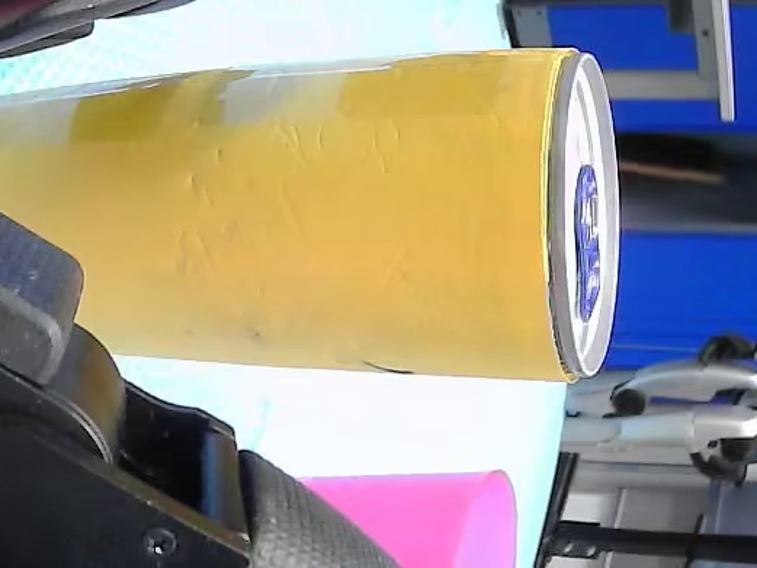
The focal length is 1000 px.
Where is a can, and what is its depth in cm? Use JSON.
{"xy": [407, 215], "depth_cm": 14.0}
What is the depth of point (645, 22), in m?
2.510
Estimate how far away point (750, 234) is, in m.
3.021
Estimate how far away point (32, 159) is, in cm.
17.1
